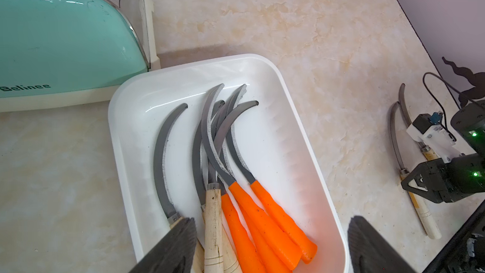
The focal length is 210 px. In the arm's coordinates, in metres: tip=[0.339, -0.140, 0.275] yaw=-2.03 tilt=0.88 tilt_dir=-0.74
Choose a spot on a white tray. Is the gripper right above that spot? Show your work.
White tray: pixel (277, 152)
Where the gripper would land: (221, 208)
Gap right in the image ≈ 0.098 m
Gap up in the image ≈ 0.084 m
Image right, in the arm's axes = (cos(yaw), sin(yaw)) = (cos(-2.03), sin(-2.03)) = (-0.443, -0.896)
Image up, in the arm's axes = (-sin(yaw), cos(yaw)) = (0.896, -0.443)
Move = gap right × image right + gap up × image up = 0.098 × (-0.443, -0.896) + 0.084 × (0.896, -0.443) = (0.032, -0.125) m
Goal = tip + move = (0.339, -0.140) + (0.032, -0.125) = (0.371, -0.265) m
Length of the move = √(0.032² + (-0.125)²) = 0.129 m
Lined up (within 0.02 m)? 0.129 ≥ 0.02, so no
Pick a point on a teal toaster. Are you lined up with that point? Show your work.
Teal toaster: pixel (56, 49)
Where the gripper would land: (221, 208)
Gap right in the image ≈ -0.181 m
Gap up in the image ≈ 0.143 m
Image right, in the arm's axes = (cos(yaw), sin(yaw)) = (cos(-2.03), sin(-2.03)) = (-0.443, -0.896)
Image up, in the arm's axes = (-sin(yaw), cos(yaw)) = (0.896, -0.443)
Move = gap right × image right + gap up × image up = -0.181 × (-0.443, -0.896) + 0.143 × (0.896, -0.443) = (0.208, 0.099) m
Goal = tip + move = (0.339, -0.140) + (0.208, 0.099) = (0.547, -0.041) m
Length of the move = √(0.208² + 0.099²) = 0.230 m
Lined up (within 0.02 m)? 0.230 ≥ 0.02, so no
